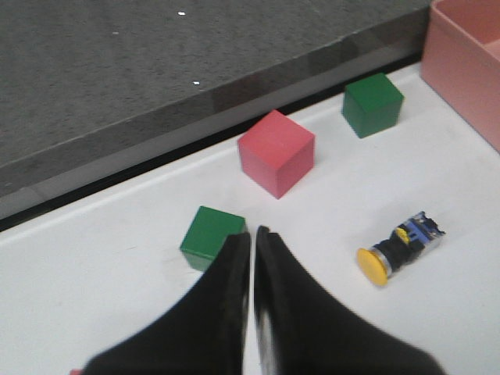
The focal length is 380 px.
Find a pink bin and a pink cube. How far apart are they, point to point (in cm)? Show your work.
Pink bin: at (461, 60), depth ≈ 42.6 cm
Pink cube: at (276, 148), depth ≈ 40.0 cm
Difference across the image ≈ 22.7 cm
Depth difference = 42.6 − 40.0 = 2.6 cm
Total distance = √(difference across the image² + depth difference²) = √(22.7² + 2.6²) = 22.8 cm
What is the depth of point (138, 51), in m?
0.465
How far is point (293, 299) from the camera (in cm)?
7.8
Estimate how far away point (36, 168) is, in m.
0.397
